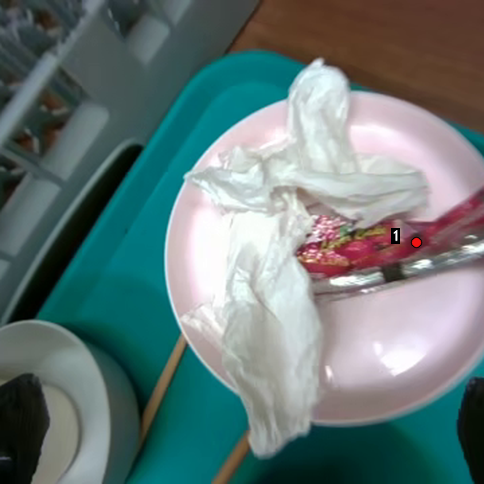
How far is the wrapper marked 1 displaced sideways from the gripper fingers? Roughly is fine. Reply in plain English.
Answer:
Maybe 78 mm to the right.
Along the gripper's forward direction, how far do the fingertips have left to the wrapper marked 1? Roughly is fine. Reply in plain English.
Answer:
115 mm forward.
